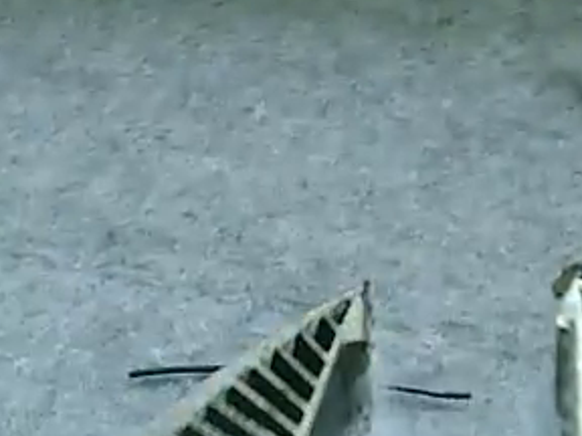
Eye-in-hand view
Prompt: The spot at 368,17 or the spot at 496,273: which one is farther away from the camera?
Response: the spot at 368,17

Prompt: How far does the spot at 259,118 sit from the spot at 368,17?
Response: around 6.6 centimetres

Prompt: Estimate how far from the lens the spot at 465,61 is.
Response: around 35.2 centimetres

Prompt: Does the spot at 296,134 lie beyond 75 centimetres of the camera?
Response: nope

